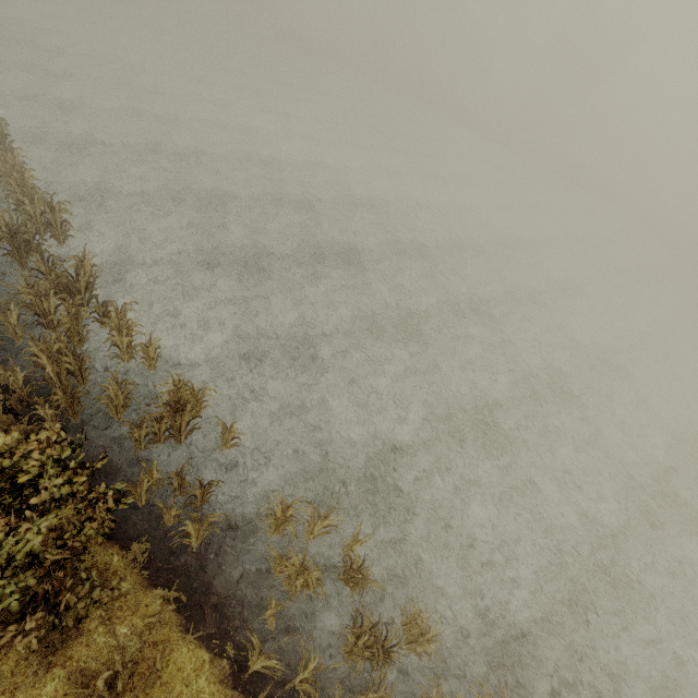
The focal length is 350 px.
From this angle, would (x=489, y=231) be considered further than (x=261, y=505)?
Yes

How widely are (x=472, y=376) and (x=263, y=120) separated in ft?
88.2

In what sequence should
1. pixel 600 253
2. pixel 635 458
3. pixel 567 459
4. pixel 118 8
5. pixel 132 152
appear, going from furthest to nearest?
pixel 118 8
pixel 600 253
pixel 132 152
pixel 635 458
pixel 567 459

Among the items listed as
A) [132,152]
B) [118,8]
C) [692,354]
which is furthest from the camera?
[118,8]

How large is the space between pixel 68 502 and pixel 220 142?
23.7m

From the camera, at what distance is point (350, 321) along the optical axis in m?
14.1

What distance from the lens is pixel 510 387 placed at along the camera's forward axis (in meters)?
14.3

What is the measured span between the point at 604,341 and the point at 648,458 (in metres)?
7.70

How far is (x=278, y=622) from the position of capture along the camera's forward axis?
7016 mm

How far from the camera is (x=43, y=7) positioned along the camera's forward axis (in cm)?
3159

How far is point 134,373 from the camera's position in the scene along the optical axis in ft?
32.2

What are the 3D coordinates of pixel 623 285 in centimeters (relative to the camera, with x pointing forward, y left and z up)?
(2622, -2061, 479)

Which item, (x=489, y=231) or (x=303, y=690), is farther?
(x=489, y=231)

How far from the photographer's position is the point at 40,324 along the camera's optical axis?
9.53 m

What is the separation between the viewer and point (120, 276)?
12.1 metres

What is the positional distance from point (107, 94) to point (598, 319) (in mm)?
33815

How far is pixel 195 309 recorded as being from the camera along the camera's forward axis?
39.8ft

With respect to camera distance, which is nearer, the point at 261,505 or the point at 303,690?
the point at 303,690

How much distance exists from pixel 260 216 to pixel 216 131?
11.0 m

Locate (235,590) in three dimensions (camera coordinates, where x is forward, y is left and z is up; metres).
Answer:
(7.14, 2.33, -4.94)

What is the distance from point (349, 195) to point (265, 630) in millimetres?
22122
